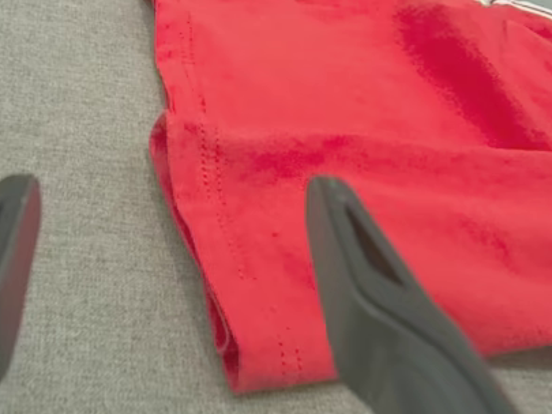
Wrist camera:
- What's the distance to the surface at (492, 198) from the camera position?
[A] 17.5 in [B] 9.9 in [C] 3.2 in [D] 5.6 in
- B
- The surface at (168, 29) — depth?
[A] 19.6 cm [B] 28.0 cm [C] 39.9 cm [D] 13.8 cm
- B
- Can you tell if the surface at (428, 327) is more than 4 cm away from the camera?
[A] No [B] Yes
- B
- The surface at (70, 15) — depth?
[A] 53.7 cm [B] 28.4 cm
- B
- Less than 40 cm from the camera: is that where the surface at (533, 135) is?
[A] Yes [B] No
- A
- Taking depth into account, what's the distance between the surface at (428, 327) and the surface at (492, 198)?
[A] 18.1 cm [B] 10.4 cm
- A
